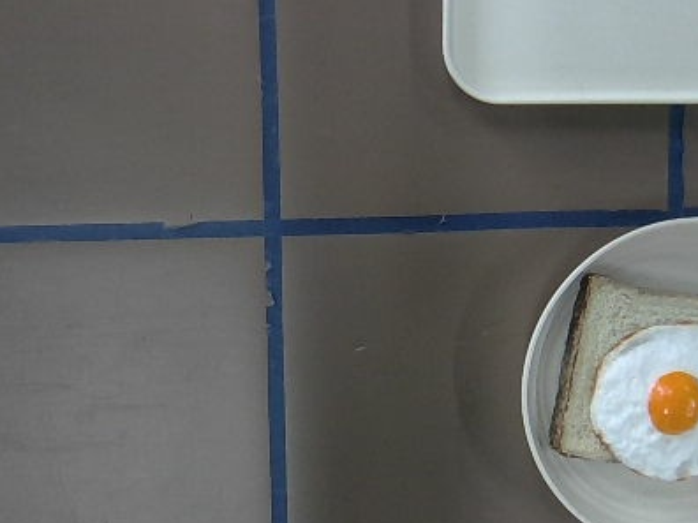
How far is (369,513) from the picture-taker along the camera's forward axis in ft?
1.619

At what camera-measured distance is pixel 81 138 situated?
47.2 cm

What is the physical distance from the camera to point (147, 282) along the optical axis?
1.569ft

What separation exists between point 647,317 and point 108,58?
0.345 metres

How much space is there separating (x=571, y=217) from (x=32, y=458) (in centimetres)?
35.4

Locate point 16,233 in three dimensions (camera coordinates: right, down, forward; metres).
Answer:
(-0.195, -0.017, 0.471)

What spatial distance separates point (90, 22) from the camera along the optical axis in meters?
0.471

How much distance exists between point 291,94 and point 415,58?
0.074 m

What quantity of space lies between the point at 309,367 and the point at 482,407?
0.108 m

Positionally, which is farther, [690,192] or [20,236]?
[690,192]

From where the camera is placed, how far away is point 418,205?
1.606 feet

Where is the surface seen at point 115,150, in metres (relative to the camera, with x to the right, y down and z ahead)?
(-0.136, -0.065, 0.474)

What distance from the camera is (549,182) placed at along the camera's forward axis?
1.625ft

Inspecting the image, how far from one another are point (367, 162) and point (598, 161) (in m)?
0.137

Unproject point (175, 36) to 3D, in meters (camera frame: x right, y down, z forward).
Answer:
(-0.100, -0.130, 0.475)

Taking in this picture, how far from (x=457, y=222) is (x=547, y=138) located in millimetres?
72

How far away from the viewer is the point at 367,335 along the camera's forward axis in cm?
49.0

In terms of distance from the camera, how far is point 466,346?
495 millimetres

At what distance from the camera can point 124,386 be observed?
1.571 ft
